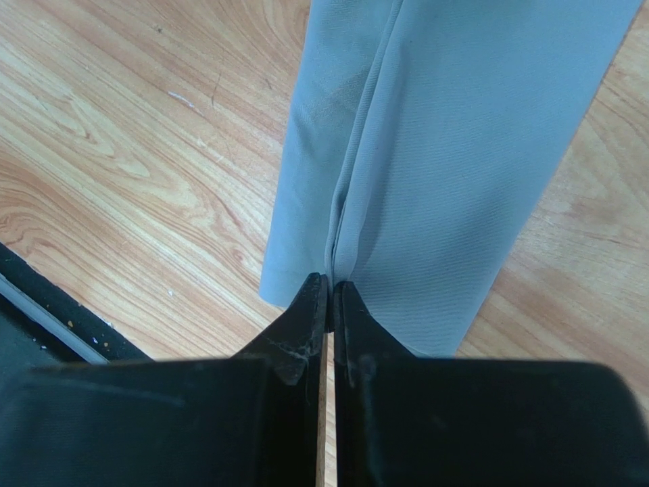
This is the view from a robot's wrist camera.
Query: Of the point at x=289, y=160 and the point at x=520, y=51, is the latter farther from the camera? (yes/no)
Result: no
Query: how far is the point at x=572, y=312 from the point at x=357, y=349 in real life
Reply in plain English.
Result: I'd say 0.098 meters.
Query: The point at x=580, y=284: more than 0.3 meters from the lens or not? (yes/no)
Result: no
